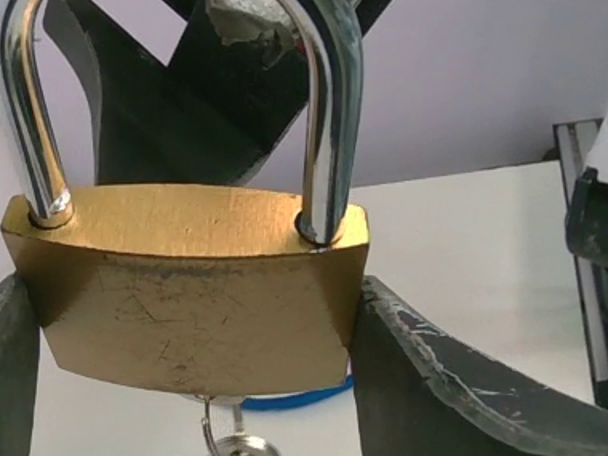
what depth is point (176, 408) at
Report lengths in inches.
Roughly 27 inches
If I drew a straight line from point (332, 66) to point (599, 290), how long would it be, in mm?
Roughly 561 millimeters
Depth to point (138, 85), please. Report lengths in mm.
Roughly 228 millimeters
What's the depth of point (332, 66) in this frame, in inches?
Roughly 4 inches
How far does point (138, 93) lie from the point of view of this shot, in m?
Roughly 0.23 meters
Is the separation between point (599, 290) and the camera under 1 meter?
Yes
